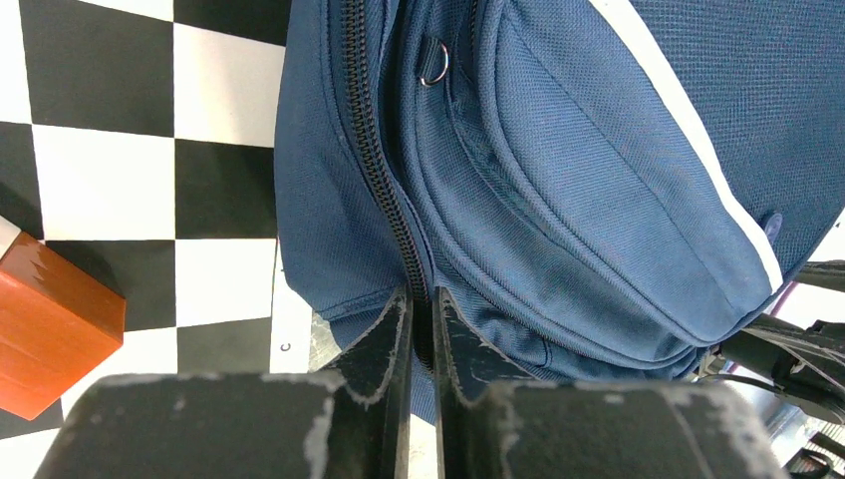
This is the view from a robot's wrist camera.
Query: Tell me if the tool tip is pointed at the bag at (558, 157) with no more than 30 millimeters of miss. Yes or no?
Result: No
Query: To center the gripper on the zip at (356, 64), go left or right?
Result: Left.
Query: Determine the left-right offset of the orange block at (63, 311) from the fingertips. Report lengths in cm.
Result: It's 10 centimeters to the left.
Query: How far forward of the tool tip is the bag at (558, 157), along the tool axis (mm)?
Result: 23 millimeters or so.
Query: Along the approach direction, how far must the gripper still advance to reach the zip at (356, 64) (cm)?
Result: Approximately 2 centimeters.
